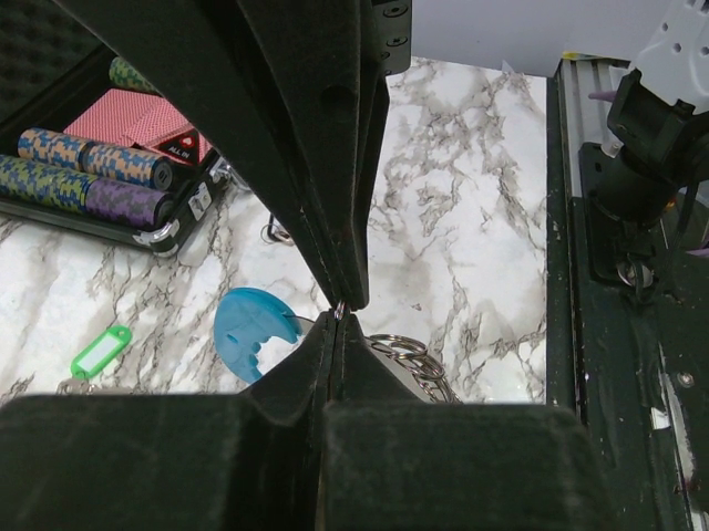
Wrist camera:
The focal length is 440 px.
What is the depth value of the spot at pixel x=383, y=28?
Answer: 11.7 centimeters.
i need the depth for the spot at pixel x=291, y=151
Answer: 10.6 centimeters.
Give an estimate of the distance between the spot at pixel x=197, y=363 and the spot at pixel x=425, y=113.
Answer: 39.2 centimeters.
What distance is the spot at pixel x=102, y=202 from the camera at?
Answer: 37.0 centimeters.
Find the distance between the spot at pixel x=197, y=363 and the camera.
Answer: 33.0 centimeters.
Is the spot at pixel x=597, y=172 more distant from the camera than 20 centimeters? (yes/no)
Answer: Yes.
